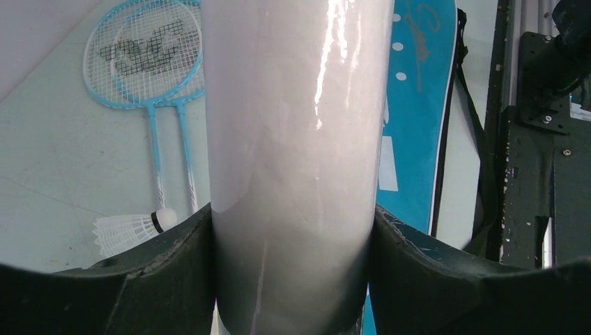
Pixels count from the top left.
Question: Should someone push the white shuttlecock at <126, 230> leftward, as the camera sees it, to bring it within the gripper's reach?
Answer: no

Question: If the wrist rolled 180 degrees so the camera is upside down, would the white shuttlecock at <126, 230> show up to the left or right of the long white tube at <296, 54>?
Answer: right

Question: Does the white shuttlecock at <126, 230> fail to be farther from the lens than the long white tube at <296, 54>?
Answer: no

